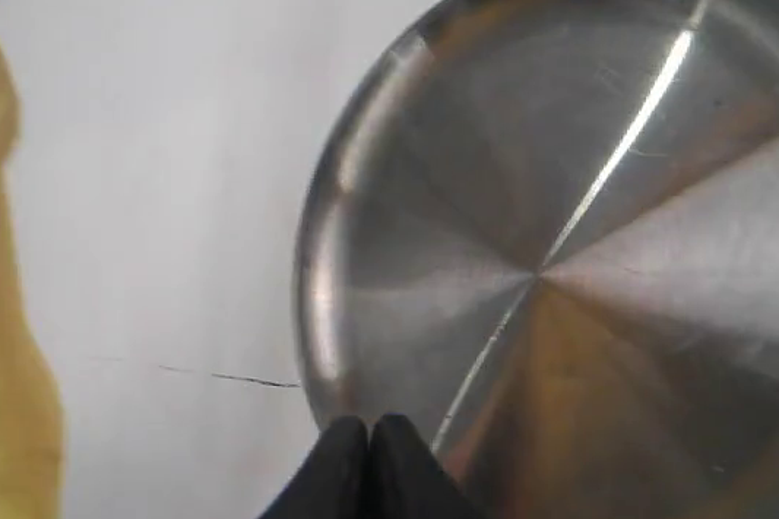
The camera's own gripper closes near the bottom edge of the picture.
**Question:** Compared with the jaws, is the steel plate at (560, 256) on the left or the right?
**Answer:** Right

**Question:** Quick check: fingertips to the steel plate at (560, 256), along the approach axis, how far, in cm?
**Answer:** 19.2 centimetres

